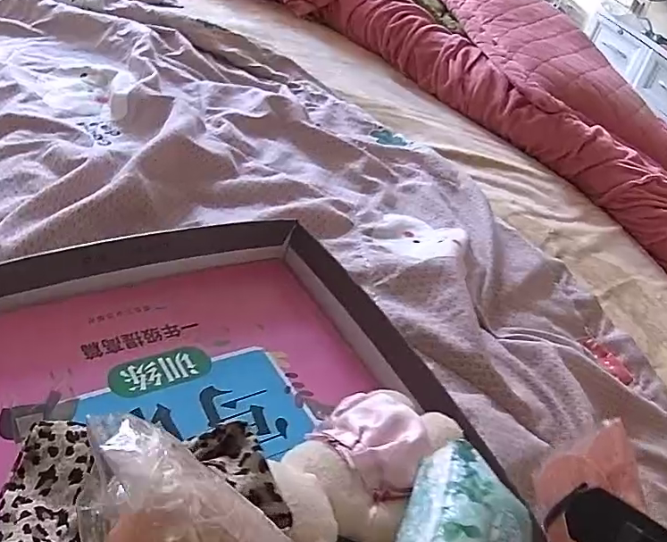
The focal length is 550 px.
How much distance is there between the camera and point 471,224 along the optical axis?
446 mm

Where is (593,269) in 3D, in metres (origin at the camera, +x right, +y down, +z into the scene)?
(0.270, -0.020, 0.530)

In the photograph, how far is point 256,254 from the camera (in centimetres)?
32.1

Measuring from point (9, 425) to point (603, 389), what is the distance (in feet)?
1.185

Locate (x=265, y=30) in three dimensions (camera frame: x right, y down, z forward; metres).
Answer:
(-0.081, -0.382, 0.802)

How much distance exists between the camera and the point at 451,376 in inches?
12.01

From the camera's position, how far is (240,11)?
2.868 ft

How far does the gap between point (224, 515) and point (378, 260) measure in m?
0.278

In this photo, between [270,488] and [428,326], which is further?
[428,326]

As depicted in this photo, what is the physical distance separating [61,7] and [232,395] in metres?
0.611

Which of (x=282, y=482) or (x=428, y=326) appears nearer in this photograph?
(x=282, y=482)

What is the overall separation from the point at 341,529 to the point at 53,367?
144 millimetres

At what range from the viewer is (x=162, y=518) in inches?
3.48

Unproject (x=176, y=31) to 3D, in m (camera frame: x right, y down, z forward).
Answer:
(-0.161, -0.293, 0.590)

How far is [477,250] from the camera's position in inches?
16.62

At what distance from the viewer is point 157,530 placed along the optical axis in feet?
0.283

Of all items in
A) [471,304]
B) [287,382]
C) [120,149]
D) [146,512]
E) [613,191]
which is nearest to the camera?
[146,512]

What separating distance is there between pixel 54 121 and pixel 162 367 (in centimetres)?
27.0

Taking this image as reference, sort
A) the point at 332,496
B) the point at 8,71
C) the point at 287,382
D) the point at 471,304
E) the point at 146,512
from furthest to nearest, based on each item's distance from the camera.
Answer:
the point at 8,71 → the point at 471,304 → the point at 287,382 → the point at 332,496 → the point at 146,512

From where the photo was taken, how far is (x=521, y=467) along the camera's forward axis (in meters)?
0.273

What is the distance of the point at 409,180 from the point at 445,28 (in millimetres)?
539

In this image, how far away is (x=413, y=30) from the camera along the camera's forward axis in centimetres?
83.3

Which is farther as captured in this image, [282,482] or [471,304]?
[471,304]
